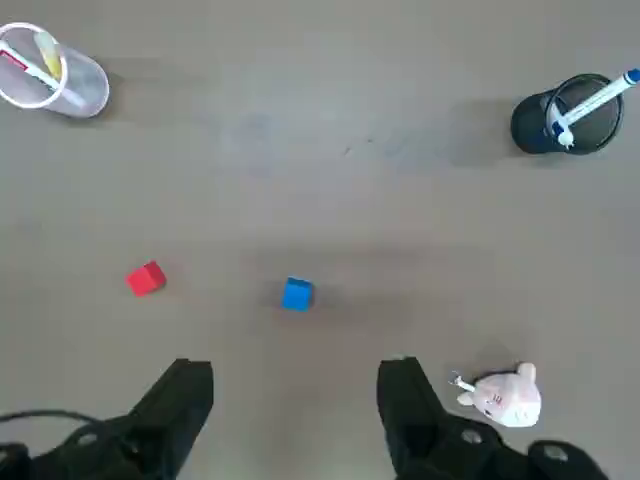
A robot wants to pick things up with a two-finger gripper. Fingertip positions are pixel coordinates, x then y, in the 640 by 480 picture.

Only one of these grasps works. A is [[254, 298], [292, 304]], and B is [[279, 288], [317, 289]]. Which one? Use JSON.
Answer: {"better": "B", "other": "finger_hits_object"}

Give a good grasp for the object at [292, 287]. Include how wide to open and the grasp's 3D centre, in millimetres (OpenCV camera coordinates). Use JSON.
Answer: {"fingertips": [[278, 287], [316, 296]], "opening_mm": 56, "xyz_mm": [-37, 70, 567]}

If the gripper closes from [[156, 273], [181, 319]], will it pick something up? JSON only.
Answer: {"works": false, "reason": "finger_hits_object"}

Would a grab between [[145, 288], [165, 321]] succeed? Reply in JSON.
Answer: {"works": false, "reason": "finger_hits_object"}

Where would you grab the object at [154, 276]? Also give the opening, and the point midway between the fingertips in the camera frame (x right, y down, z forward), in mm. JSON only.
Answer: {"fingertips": [[141, 257], [161, 292]], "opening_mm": 58, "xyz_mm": [-249, 45, 559]}

